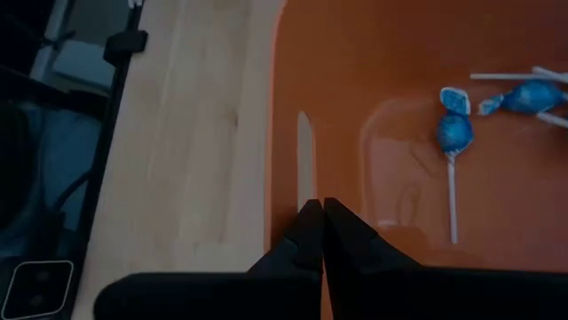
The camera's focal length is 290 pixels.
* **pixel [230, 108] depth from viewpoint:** 25.6 centimeters
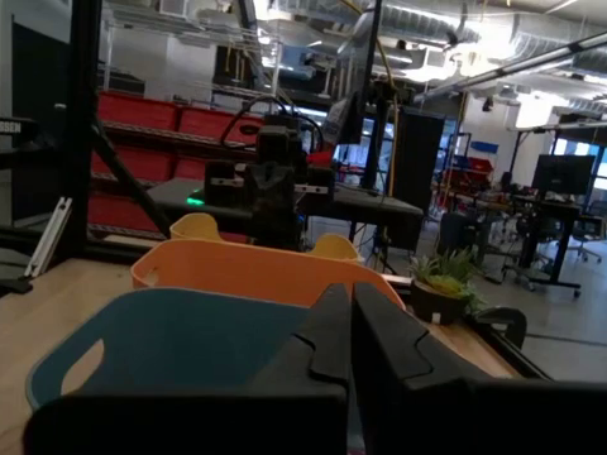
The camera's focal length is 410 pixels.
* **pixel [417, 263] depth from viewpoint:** 75.4 centimeters
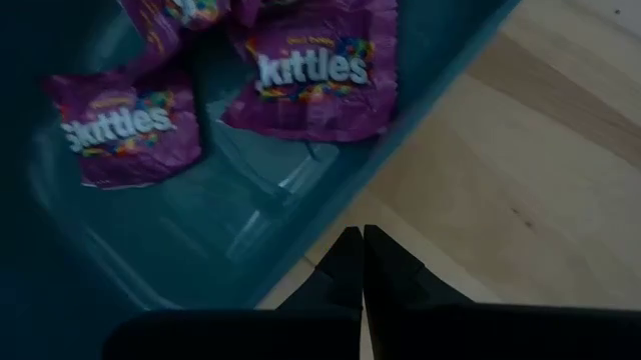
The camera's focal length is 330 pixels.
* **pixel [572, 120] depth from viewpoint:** 13.7 centimeters
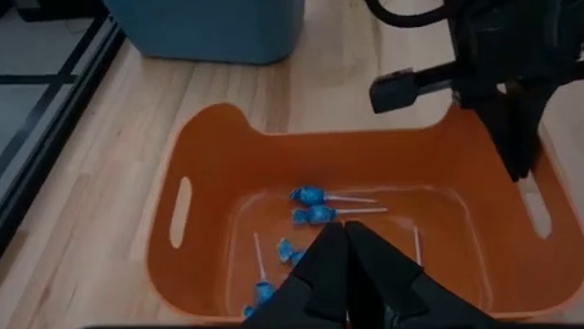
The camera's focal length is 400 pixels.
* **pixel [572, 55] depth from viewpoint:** 20.6 centimeters
